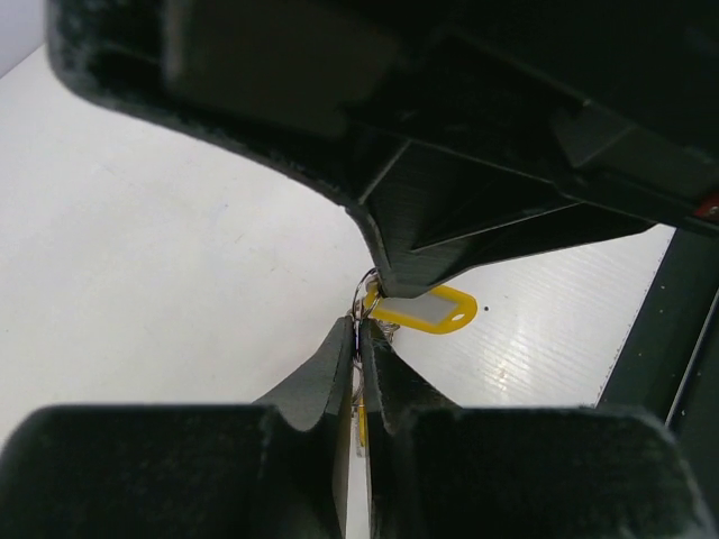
(1) Tell me the distance from the viewpoint to the surface at (692,263). In millimetres, please.
Solution: Close to 277 mm.
(2) What distance separates the surface at (94,372) from the camera (millimetres)?
Solution: 312 mm.
(3) Camera-to-surface at (25,413) range (millimetres)?
Solution: Maybe 306 mm.
